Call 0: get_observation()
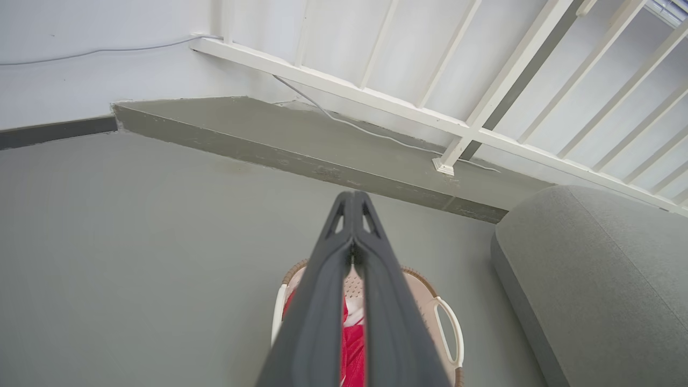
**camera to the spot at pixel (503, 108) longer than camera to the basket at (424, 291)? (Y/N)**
Y

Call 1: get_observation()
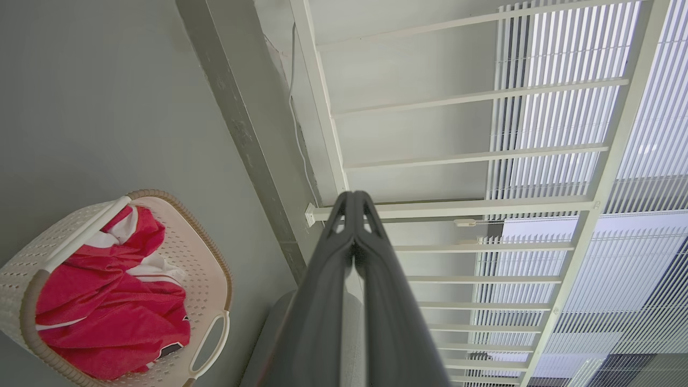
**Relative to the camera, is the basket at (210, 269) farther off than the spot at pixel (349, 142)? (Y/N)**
N

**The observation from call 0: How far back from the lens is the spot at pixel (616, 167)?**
Somewhere near 1004 mm.

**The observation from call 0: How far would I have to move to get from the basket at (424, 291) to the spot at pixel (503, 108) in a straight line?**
Roughly 878 mm.

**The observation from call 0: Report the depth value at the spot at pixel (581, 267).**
Looks like 502 mm.

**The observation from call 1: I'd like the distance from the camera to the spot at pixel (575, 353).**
Around 1373 mm.

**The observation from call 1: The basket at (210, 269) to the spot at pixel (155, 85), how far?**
About 384 mm, straight-line.

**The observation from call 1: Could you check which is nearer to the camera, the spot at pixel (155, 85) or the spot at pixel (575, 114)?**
The spot at pixel (155, 85).

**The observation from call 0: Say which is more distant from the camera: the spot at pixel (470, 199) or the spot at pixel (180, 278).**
It would be the spot at pixel (470, 199).

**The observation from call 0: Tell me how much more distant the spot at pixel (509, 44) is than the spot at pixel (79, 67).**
My estimate is 343 mm.

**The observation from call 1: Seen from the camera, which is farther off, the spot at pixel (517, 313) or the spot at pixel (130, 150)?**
The spot at pixel (517, 313), by depth.

